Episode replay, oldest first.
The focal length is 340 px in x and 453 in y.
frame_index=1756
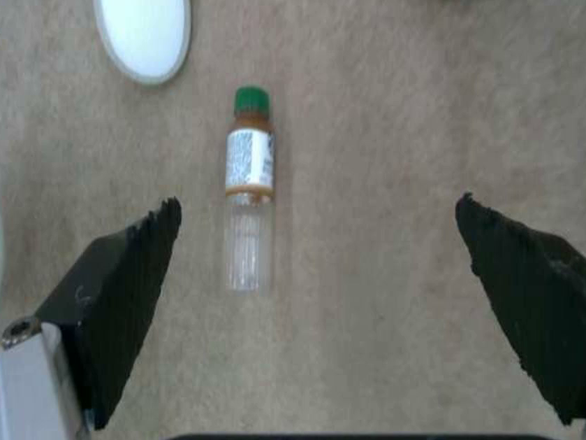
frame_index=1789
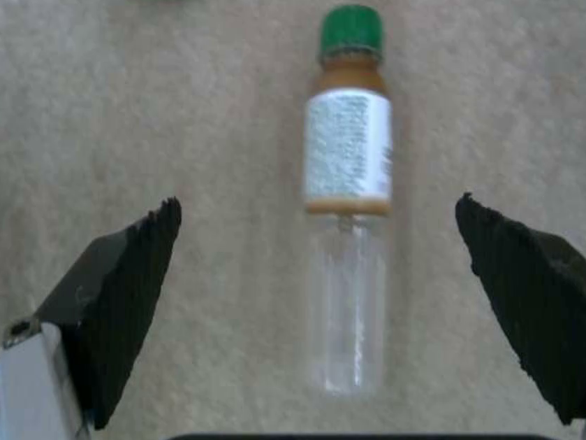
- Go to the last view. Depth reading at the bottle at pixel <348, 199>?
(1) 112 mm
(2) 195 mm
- (2)
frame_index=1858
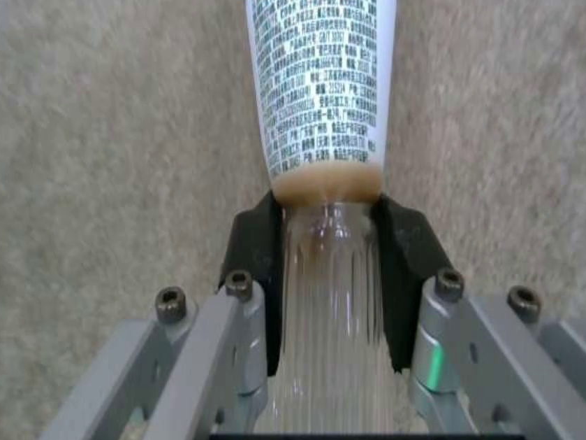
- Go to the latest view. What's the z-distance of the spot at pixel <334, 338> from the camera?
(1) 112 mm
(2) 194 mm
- (1)
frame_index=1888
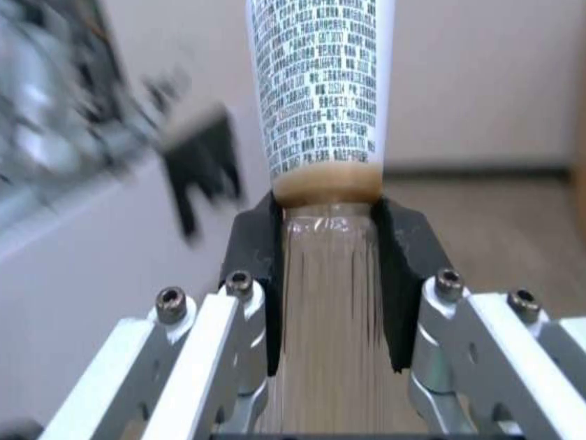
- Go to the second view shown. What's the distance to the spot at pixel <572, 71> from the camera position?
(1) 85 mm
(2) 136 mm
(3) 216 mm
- (3)
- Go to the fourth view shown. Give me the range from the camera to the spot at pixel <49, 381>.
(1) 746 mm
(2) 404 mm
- (1)
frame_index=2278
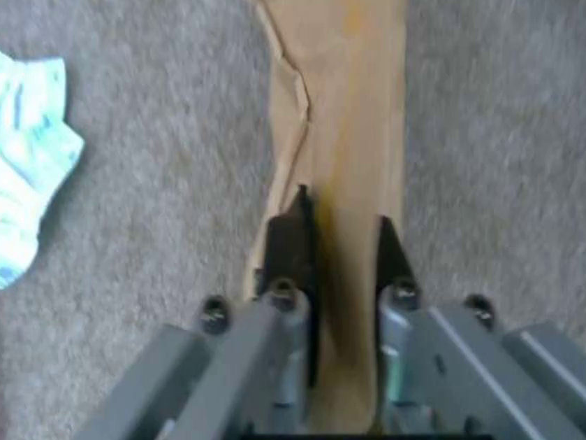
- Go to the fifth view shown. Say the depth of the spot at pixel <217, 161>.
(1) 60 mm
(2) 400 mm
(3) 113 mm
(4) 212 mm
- (4)
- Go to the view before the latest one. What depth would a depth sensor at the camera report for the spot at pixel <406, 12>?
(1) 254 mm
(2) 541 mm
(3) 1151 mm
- (3)
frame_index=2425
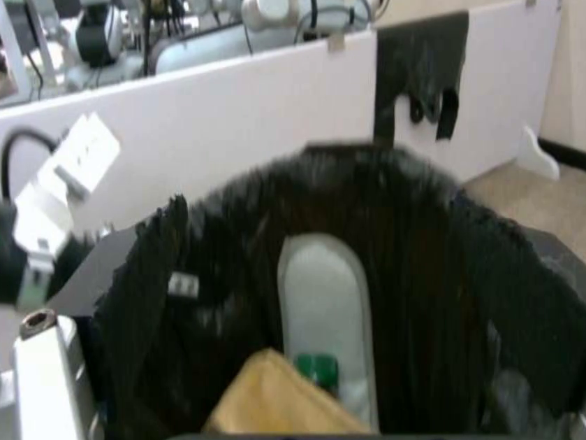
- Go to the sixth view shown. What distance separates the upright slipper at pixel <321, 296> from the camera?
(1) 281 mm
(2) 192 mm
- (1)
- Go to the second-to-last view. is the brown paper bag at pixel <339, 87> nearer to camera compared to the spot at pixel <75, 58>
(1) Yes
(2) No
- (1)
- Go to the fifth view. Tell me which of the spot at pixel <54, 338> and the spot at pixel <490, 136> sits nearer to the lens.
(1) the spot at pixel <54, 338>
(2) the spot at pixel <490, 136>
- (2)
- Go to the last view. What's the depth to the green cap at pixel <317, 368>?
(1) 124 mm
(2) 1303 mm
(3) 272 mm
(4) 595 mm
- (3)
